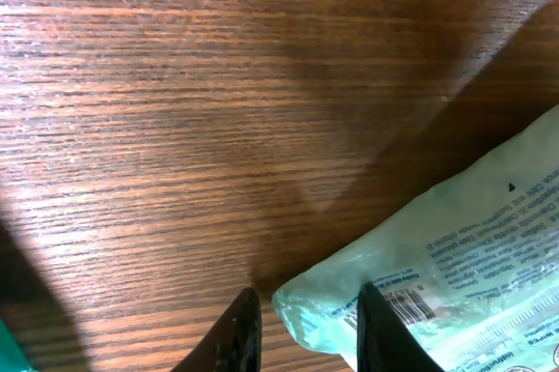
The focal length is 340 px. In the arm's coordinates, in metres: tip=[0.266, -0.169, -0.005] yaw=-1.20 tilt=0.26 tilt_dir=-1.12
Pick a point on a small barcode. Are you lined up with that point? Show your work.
Small barcode: at (408, 304)
Spot straight below the gripper: (306, 305)
Gap right in the image ≈ 0.026 m
Gap up in the image ≈ 0.003 m
Image right, in the arm's axes = (cos(yaw), sin(yaw)) = (cos(-1.20), sin(-1.20)) = (0.362, -0.932)
Image up, in the arm's axes = (-sin(yaw), cos(yaw)) = (0.932, 0.362)
Move = gap right * image right + gap up * image up = 0.026 * (0.362, -0.932) + 0.003 * (0.932, 0.362) = (0.012, -0.023) m
New position = tip + move = (0.266, -0.169) + (0.012, -0.023) = (0.278, -0.192) m
Distance to move = sqrt(0.012^2 + (-0.023)^2) = 0.026 m
Lined up (within 0.02 m)? 0.026 >= 0.02, so no
